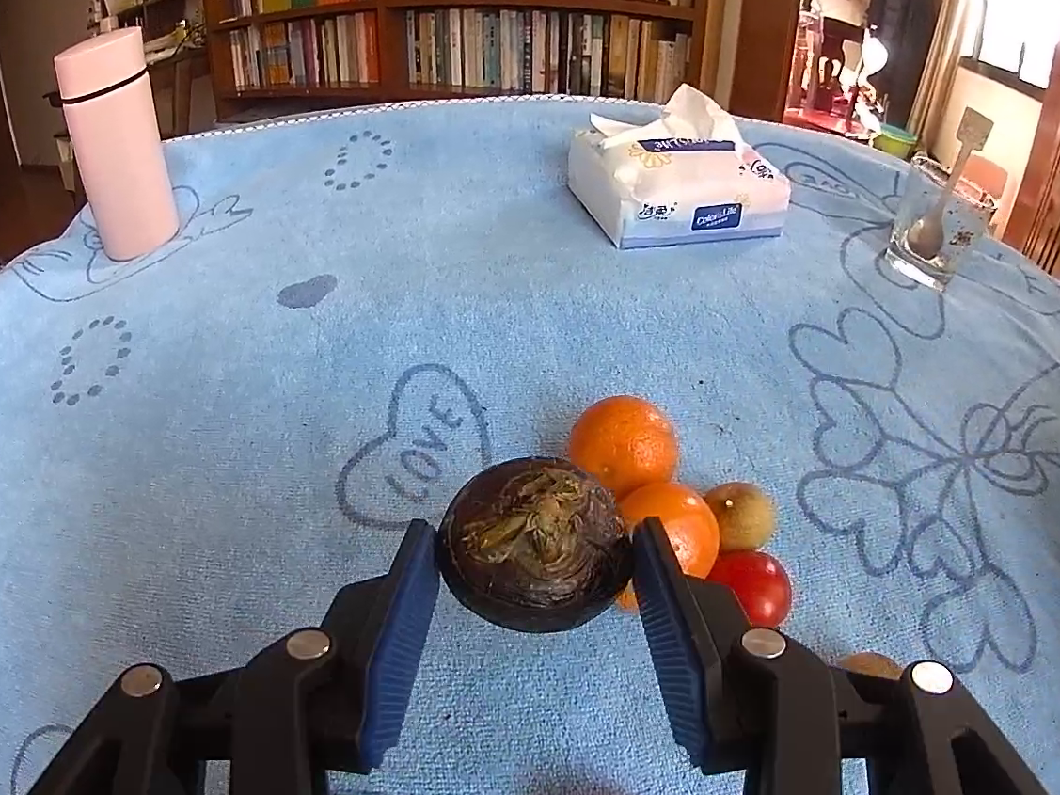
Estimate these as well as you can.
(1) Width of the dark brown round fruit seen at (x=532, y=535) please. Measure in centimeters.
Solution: I'd put it at 3.8 centimeters.
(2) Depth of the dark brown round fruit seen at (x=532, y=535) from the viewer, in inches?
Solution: Its depth is about 4.2 inches.
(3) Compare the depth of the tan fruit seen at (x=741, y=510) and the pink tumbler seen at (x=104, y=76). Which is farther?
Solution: The pink tumbler is the more distant one.
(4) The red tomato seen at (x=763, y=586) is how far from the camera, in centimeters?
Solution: The camera is 15.5 centimeters from the red tomato seen at (x=763, y=586).
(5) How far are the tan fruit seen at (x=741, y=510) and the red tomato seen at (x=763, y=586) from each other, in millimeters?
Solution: My estimate is 28 millimeters.
